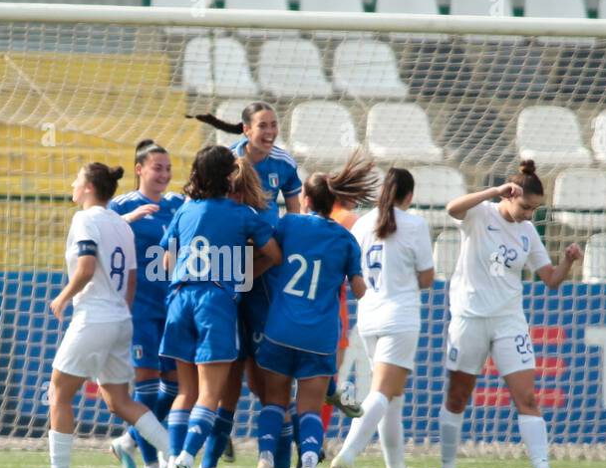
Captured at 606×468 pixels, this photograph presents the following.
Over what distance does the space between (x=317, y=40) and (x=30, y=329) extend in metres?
5.98

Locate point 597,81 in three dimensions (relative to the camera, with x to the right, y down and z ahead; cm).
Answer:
(255, -132, 1456)

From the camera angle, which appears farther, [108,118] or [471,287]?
[108,118]

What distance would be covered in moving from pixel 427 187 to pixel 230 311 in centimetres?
599

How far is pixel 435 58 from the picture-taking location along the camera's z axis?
1463 cm

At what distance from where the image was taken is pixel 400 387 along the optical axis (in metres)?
8.62

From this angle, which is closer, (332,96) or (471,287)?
(471,287)

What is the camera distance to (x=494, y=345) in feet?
27.8

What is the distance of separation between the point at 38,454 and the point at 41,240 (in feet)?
6.27

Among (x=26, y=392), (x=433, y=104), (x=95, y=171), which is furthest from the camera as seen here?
(x=433, y=104)

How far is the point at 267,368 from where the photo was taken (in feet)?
27.3

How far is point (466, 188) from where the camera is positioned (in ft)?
45.7

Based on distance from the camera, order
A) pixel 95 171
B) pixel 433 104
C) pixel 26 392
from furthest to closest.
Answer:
pixel 433 104
pixel 26 392
pixel 95 171

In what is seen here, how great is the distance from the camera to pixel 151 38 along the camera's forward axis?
13367 millimetres

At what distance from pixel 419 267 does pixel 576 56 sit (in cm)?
685

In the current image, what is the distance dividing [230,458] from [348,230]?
2239 millimetres

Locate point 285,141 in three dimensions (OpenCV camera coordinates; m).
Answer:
(-0.15, -0.79, 14.28)

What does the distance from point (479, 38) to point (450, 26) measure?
189 centimetres

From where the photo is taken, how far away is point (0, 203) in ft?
39.8

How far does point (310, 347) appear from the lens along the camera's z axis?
324 inches

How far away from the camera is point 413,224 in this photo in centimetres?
864

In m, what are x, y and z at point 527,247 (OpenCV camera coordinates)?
(1.16, 0.07, 8.62)

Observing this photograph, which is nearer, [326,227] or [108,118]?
[326,227]
